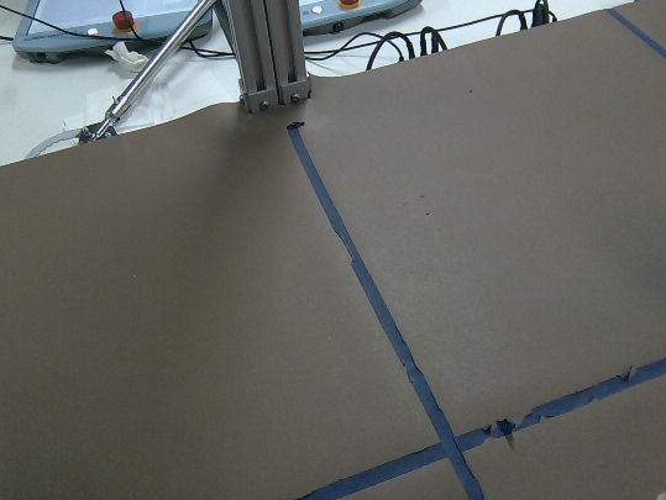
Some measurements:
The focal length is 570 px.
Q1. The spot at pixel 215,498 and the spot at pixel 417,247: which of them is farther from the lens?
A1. the spot at pixel 417,247

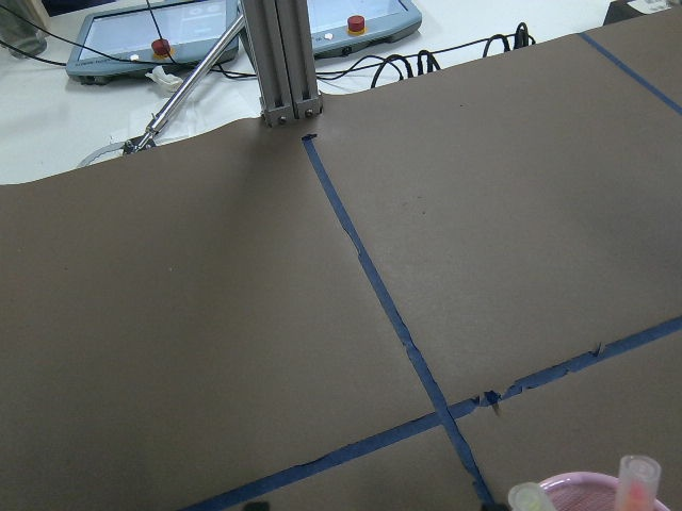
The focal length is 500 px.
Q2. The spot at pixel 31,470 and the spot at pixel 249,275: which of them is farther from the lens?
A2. the spot at pixel 249,275

